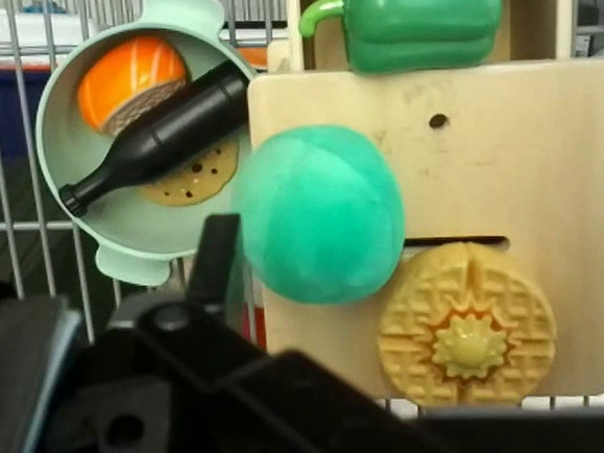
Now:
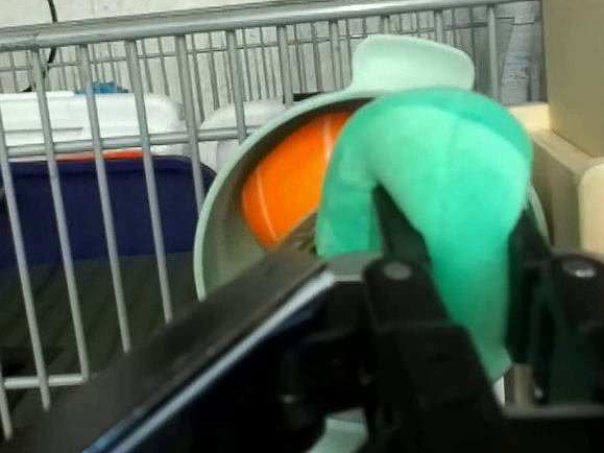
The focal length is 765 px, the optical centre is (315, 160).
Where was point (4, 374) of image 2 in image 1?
out of view
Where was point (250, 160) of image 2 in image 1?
[78, 71]
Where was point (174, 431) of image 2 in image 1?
on the gripper
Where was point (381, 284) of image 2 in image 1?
on the gripper
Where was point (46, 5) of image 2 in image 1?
out of view
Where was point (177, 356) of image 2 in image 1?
on the gripper
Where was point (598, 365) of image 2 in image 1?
on the gripper
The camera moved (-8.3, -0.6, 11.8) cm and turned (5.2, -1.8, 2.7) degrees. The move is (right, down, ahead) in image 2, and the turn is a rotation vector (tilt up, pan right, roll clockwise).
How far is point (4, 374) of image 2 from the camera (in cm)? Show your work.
In image 1: out of view, so can't triangulate
Depth ≈ 33.8 cm
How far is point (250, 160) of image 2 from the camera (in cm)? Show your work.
In image 1: (78, 71)
Lens distortion: small
Without the rotation = (78, 71) rotated by (-5.2, 1.8, -2.7) degrees = (103, 152)
Shift in x = 103 - 250 = -147 px
Pixels from centre = 103 - 315 = -212 px
Depth = (focal length · move right - pixels from centre · move ahead) / shift = (765 · (-8.3) - (-212) · 11.8) / (-147) = (-6349.5 - (-2501.6)) / (-147) = -3847.9 / (-147) = 26.2 cm
